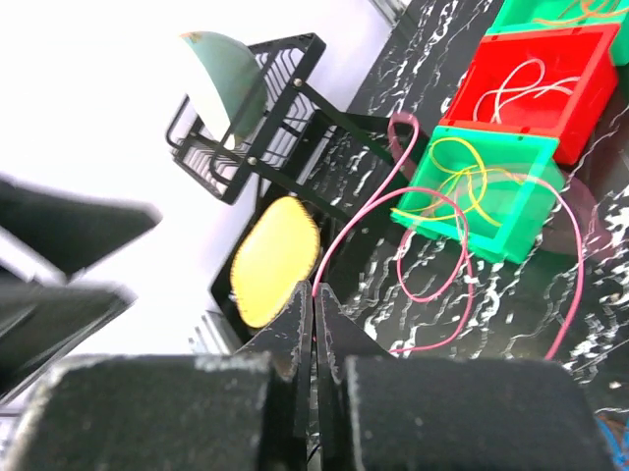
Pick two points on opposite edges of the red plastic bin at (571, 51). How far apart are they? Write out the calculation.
Physical size: about 16.0 cm
Edges: (474, 57), (608, 99)
Size in pixels = sqrt((608 - 474)^2 + (99 - 57)^2) = 140 px
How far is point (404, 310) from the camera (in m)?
0.496
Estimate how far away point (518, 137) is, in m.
0.379
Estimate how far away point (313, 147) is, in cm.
74.0
